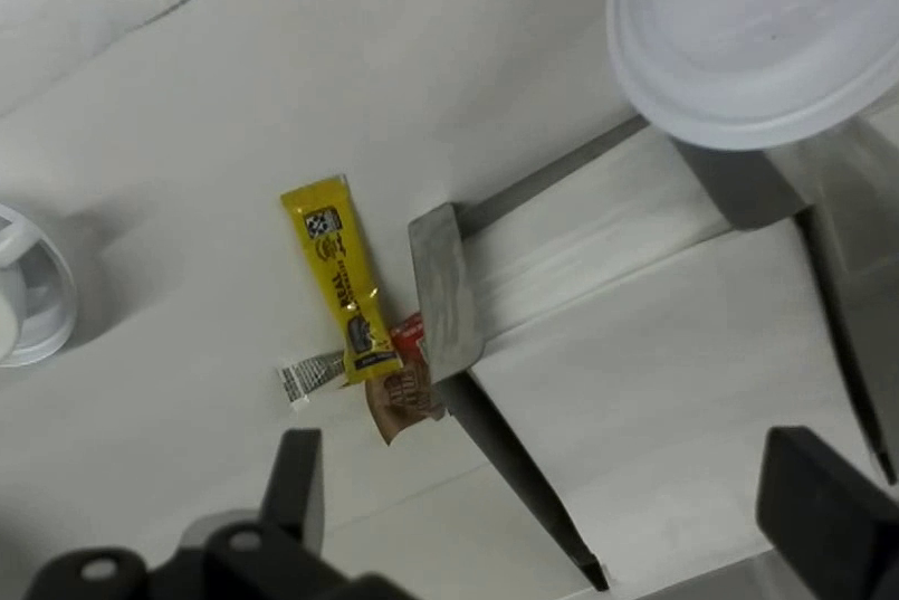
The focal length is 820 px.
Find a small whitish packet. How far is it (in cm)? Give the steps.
Pixel: (305, 375)
Opposite edges: (285, 390), (344, 371)
Span in the image = sqrt((344 - 285)**2 + (390 - 371)**2) = 62 px
Physical span ~ 3.1 cm
Distance = focal length * physical span / span in the image = 820 * 3.1 / 62 = 41.0 cm
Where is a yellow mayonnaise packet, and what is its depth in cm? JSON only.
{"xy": [321, 202], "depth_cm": 36.5}
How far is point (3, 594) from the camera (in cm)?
54.5
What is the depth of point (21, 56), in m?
0.319
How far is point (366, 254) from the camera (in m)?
0.388
